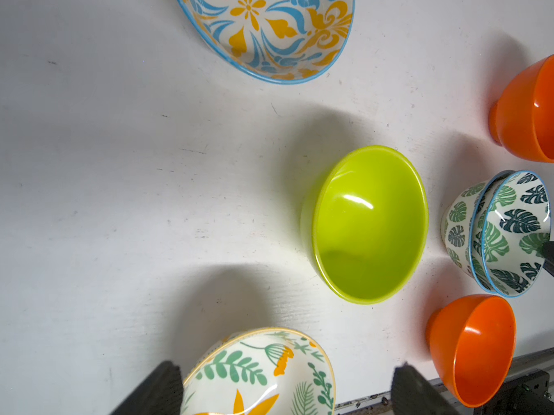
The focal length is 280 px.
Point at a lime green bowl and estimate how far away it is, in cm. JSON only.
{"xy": [369, 225], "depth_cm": 25.2}
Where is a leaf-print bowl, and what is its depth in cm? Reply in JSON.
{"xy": [259, 387], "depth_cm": 23.4}
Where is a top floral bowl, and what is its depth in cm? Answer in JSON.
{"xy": [276, 25], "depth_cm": 21.1}
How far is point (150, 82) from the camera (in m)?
0.184
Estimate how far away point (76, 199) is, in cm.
17.2
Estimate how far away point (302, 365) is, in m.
0.222
